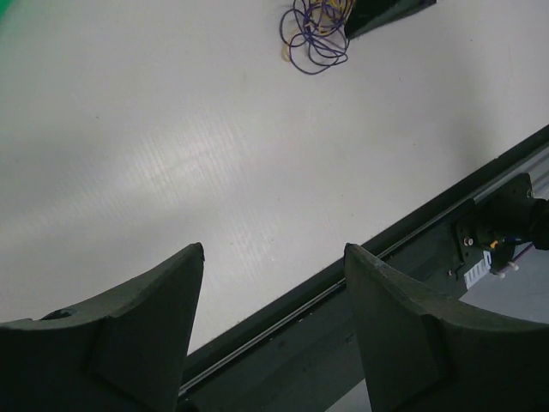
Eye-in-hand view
Prompt: Is the surface at [393, 340] located more distant from the camera compared to the surface at [393, 102]?
A. Yes
B. No
Response: B

Prompt: Guess how far the surface at [202, 156] is from the lens.
A. 17 cm
B. 32 cm
Response: B

Prompt: Hey, which is nearer the camera, the surface at [416, 93] or the surface at [99, 80]?
A. the surface at [416, 93]
B. the surface at [99, 80]
Response: B

Prompt: i need the depth for the surface at [395, 81]
A. 42 cm
B. 66 cm
Response: A

Prompt: how far between the surface at [99, 80] and the surface at [393, 340]
A. 70 cm
B. 19 cm
C. 30 cm
D. 46 cm
Response: C

Prompt: Distance of the surface at [202, 156] relative to the surface at [75, 196]?
A. 23 cm
B. 3 cm
C. 11 cm
D. 6 cm
Response: C

